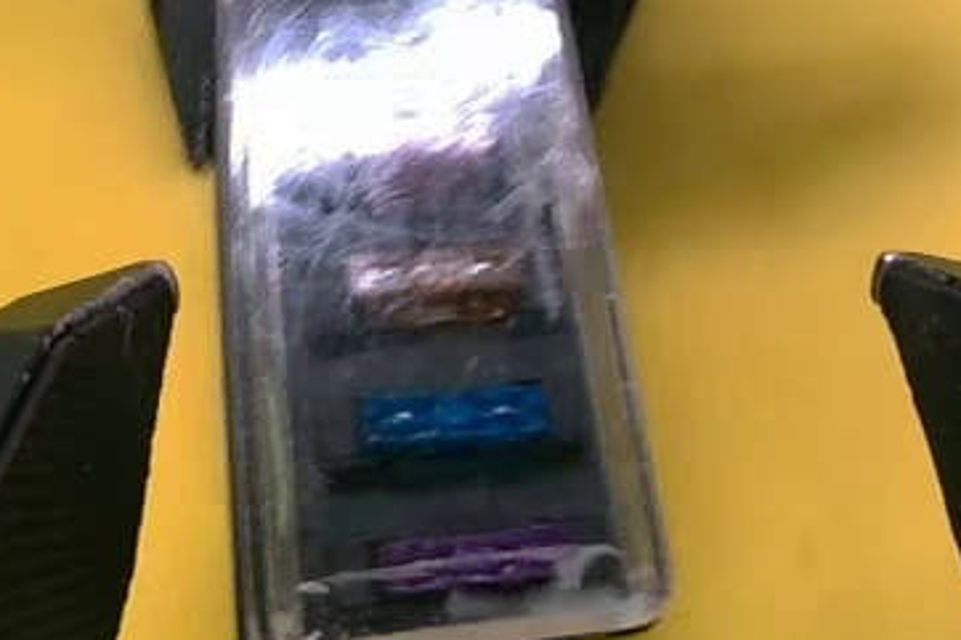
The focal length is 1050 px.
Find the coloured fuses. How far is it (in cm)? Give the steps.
Pixel: (442, 420)
Endpoints: (361, 429), (549, 410)
Size in the image = sqrt((549 - 361)**2 + (429 - 410)**2) = 189 px
Real size ~ 2.1 cm
Depth = focal length * real size / size in the image = 1050 * 2.1 / 189 = 11.7 cm
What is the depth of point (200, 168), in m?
0.16
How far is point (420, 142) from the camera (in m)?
0.12
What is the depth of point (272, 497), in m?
0.11
